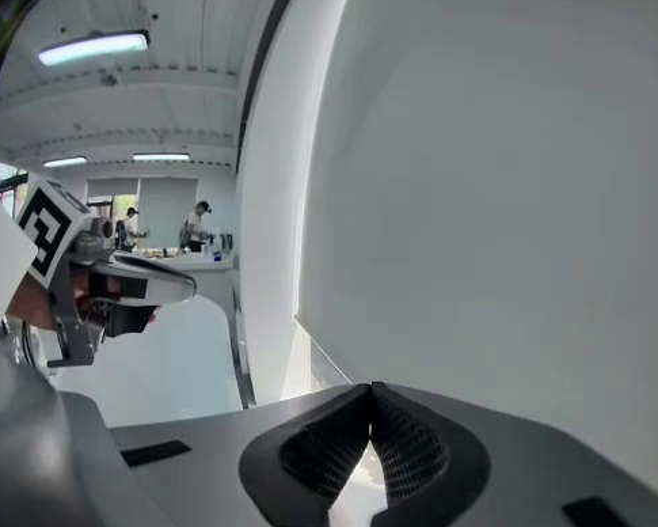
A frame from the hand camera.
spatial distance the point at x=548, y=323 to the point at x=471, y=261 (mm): 89
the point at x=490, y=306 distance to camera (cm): 15
